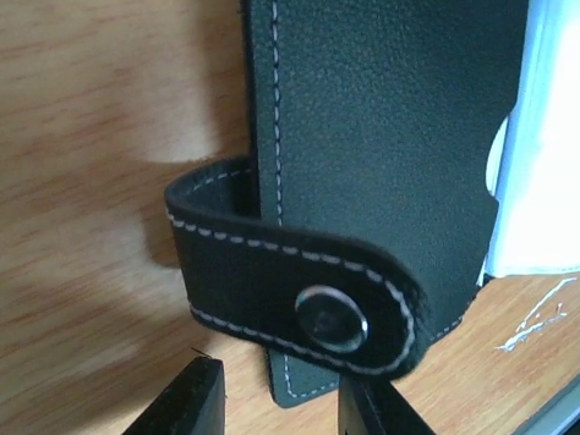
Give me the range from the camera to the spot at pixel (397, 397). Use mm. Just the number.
75
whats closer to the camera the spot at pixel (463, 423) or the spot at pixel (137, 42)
spot at pixel (137, 42)
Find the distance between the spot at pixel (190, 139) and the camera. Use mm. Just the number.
79
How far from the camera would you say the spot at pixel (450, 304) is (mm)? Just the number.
128
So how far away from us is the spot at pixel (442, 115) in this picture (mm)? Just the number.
93
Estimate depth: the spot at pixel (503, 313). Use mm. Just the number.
173
